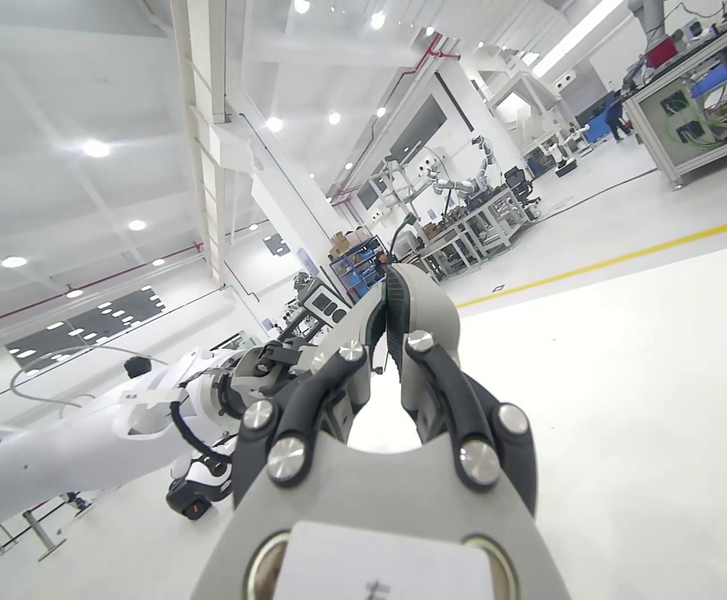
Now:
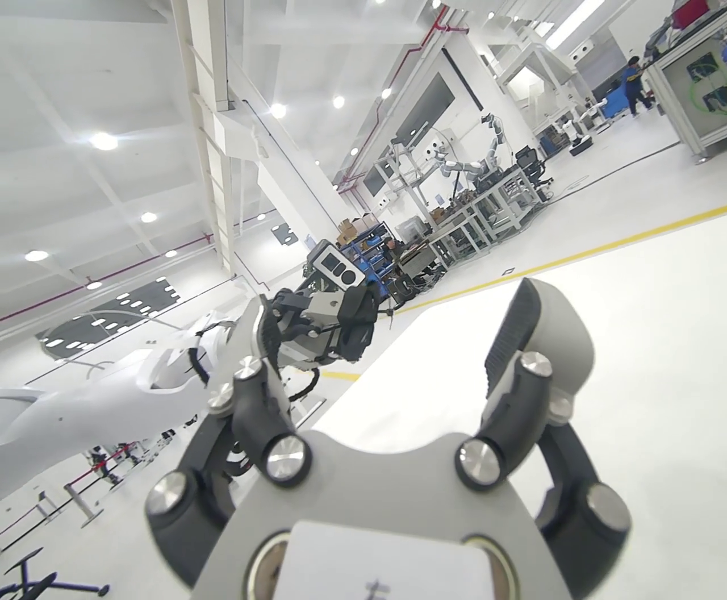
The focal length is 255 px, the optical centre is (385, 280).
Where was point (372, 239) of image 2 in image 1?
[365, 252]
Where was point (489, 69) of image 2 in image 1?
[480, 93]
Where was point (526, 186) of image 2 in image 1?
[515, 204]
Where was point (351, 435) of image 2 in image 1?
hidden
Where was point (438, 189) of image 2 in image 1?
[430, 204]
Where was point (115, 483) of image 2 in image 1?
[81, 508]
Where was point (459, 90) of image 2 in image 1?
[451, 111]
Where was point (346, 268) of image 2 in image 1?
[337, 307]
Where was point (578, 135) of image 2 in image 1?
[563, 157]
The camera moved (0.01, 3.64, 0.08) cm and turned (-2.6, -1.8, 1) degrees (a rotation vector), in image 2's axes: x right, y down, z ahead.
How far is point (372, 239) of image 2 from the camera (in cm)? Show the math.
Same point in image 1: (365, 252)
Lens distortion: small
Without the rotation = (365, 252) rotated by (2.6, 1.8, -1) degrees = (372, 241)
Disparity in y = 241 - 239 = 2 px, too small to triangulate
Depth by eye ≈ 432.1 cm
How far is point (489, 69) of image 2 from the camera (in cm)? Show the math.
Same point in image 1: (480, 93)
Lens distortion: small
Without the rotation = (480, 93) rotated by (2.6, 1.8, -1) degrees = (489, 70)
Disparity in y = 70 - 69 = 1 px, too small to triangulate
Depth by eye ≈ 535.9 cm
